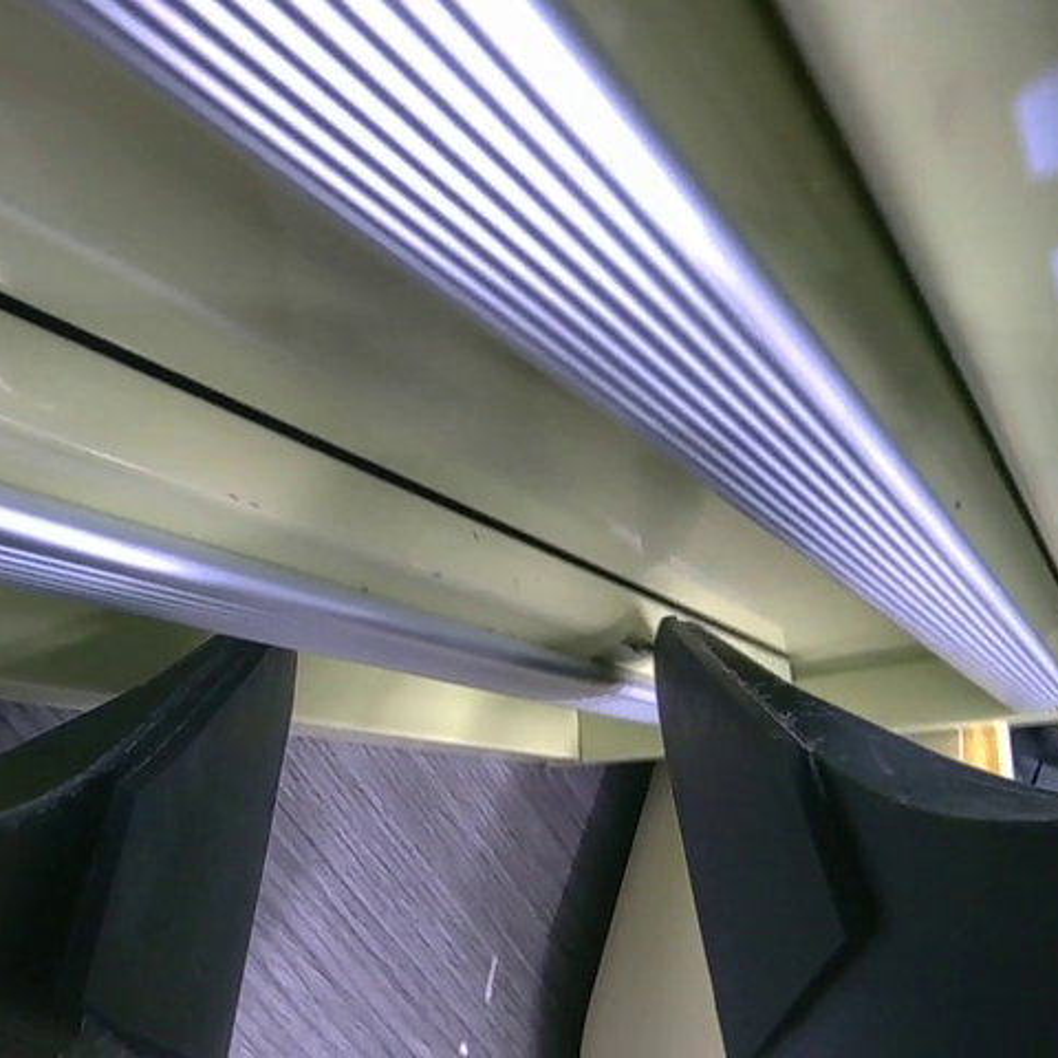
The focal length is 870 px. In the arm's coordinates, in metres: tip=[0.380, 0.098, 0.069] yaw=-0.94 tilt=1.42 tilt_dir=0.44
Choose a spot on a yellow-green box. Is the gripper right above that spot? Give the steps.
Yellow-green box: at (338, 331)
Spot straight below the gripper: (474, 639)
Offset right in the picture ≈ -0.068 m
Offset up in the picture ≈ 0.004 m
Picture right, in the arm's axes = (cos(yaw), sin(yaw)) = (cos(-0.94), sin(-0.94)) = (0.590, -0.808)
Picture up, in the arm's axes = (-sin(yaw), cos(yaw)) = (0.808, 0.590)
Move = offset right × picture right + offset up × picture up = -0.068 × (0.590, -0.808) + 0.004 × (0.808, 0.590) = (-0.037, 0.057) m
Goal = tip + move = (0.380, 0.098) + (-0.037, 0.057) = (0.343, 0.155) m
Length of the move = √((-0.037)² + 0.057²) = 0.068 m
Lined up (within 0.02 m)? 0.068 ≥ 0.02, so no
